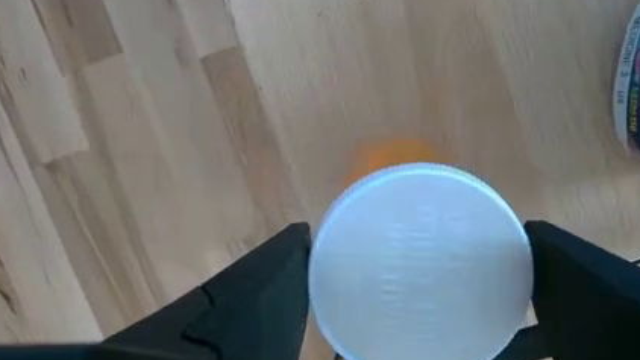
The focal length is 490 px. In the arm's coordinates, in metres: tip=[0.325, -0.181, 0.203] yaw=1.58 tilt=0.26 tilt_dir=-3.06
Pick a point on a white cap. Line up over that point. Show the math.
White cap: pixel (420, 278)
Going straight down, the gripper lands at: (425, 240)
Gap right in the picture: about -0.002 m
Gap up in the picture: about -0.003 m
Picture right, in the arm's axes = (cos(yaw), sin(yaw)) = (cos(1.58), sin(1.58)) = (-0.009, 1.000)
Picture up, in the arm's axes = (-sin(yaw), cos(yaw)) = (-1.000, -0.009)
Move = gap right * picture right + gap up * picture up = -0.002 * (-0.009, 1.000) + (-0.003) * (-1.000, -0.009) = (0.003, -0.002) m
Target = tip + move = (0.325, -0.181) + (0.003, -0.002) = (0.328, -0.183) m
Length of the move = sqrt(0.003^2 + (-0.002)^2) = 0.004 m
Lined up already (within 0.02 m)? 0.004 < 0.02, so yes
